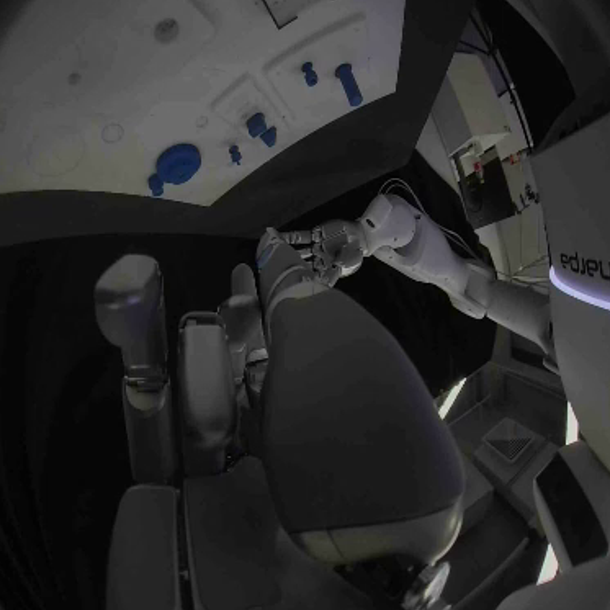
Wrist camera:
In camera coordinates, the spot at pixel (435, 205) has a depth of 4.0 ft.
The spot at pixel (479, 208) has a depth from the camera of 4.3 ft.
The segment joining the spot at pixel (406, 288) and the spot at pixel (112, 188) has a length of 4.4 ft.
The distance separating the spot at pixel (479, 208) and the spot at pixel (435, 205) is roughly 1.6 ft.
